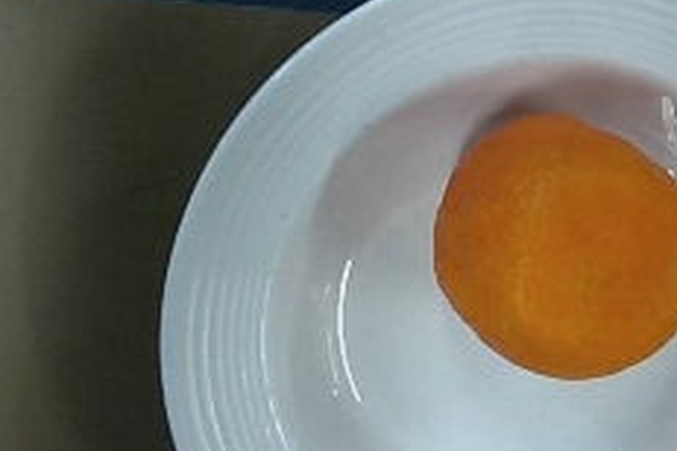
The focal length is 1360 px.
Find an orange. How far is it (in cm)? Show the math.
Pixel: (567, 235)
Edges: (512, 357), (620, 142)
Size in pixels = √((620 − 512)² + (357 − 142)²) = 241 px
Actual size ≈ 6.4 cm
Distance = focal length × actual size / size in pixels = 1360 × 6.4 / 241 = 36.1 cm
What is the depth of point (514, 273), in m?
0.35
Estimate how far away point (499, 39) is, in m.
0.38
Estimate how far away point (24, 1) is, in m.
0.39
